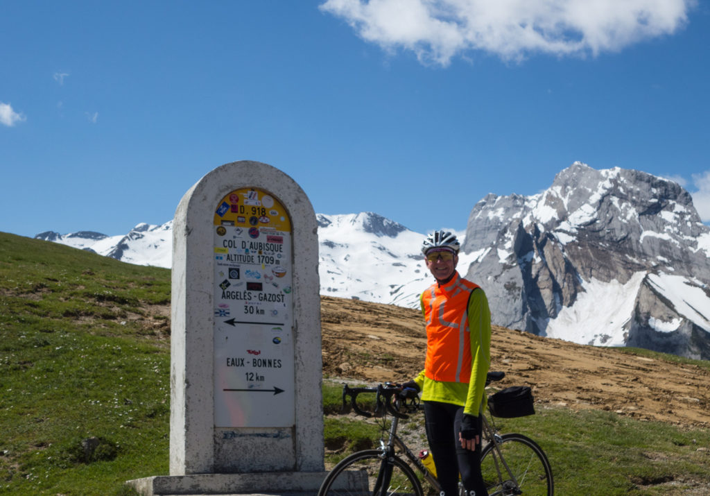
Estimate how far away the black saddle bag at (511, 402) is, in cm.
593.8
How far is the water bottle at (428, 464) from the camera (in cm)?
557.4
